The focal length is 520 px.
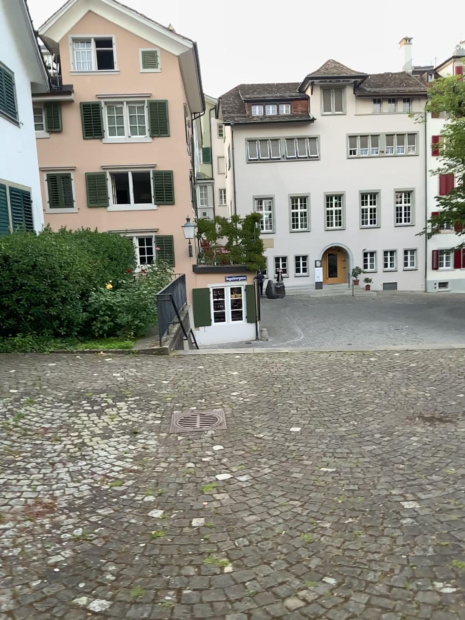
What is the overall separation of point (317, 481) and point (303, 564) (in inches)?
43.4

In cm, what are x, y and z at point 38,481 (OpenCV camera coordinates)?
(-146, 130, 387)

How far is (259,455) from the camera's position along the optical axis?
438cm

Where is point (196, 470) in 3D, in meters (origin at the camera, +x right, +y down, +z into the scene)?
(-0.30, 1.28, 4.09)

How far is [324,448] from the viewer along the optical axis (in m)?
4.47

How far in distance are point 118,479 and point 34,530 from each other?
842mm

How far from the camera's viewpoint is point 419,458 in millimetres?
4137

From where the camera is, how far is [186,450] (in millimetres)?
4527

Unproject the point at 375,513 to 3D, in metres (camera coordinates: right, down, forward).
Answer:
(0.89, 1.29, 3.24)

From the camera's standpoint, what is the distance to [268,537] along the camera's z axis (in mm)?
2996

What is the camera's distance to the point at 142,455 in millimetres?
4406

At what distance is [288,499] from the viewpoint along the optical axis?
11.5ft

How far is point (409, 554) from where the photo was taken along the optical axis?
277cm

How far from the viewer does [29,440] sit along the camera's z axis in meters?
4.68
